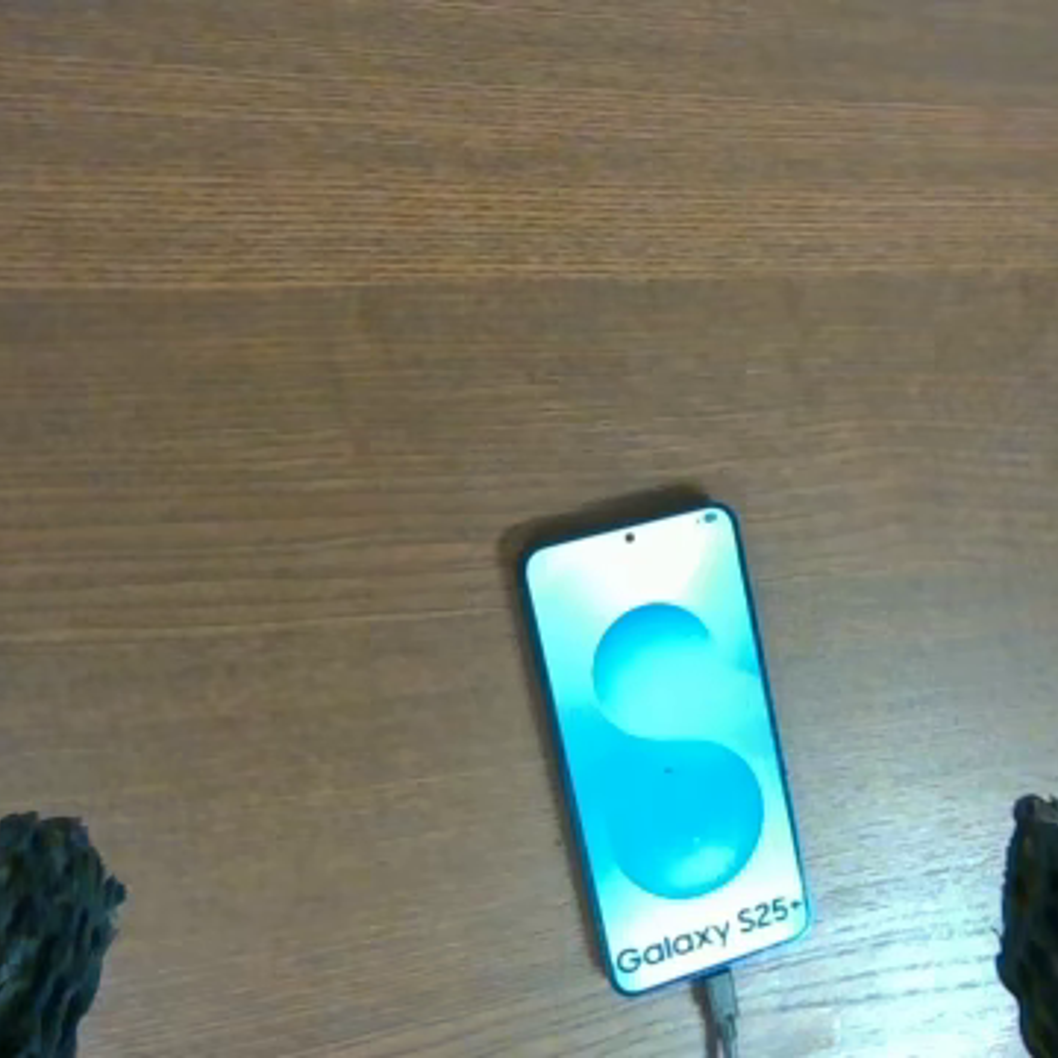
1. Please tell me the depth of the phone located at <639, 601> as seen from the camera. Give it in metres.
I'd estimate 0.311 metres.
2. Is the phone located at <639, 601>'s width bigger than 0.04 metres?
Yes.
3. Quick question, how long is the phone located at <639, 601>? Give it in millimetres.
Roughly 156 millimetres at its longest.
